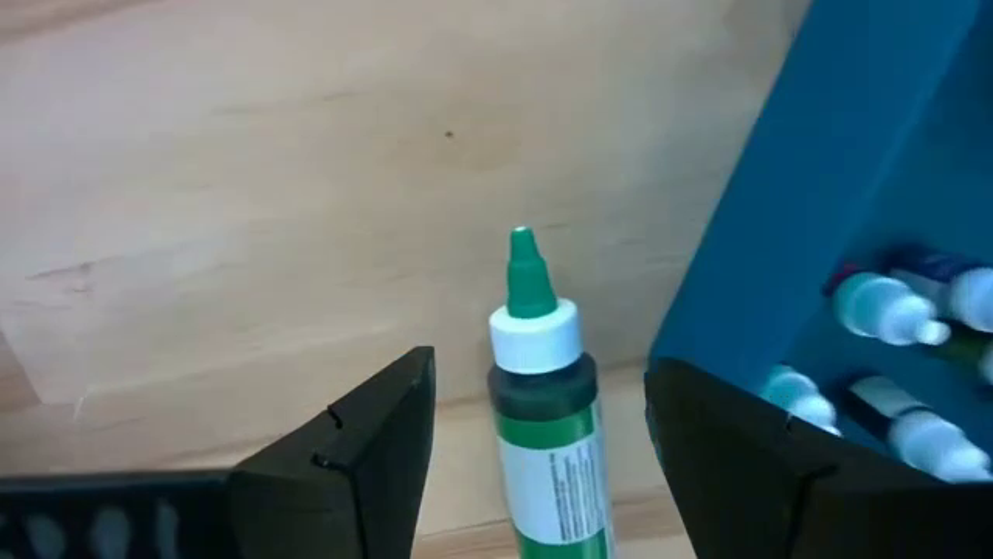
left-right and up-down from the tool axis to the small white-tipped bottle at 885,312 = right by 9.4 cm and up by 0.2 cm
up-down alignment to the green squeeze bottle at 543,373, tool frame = down by 1.9 cm
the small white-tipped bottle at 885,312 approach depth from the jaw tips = 2.8 cm
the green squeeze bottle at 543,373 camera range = 14.5 cm
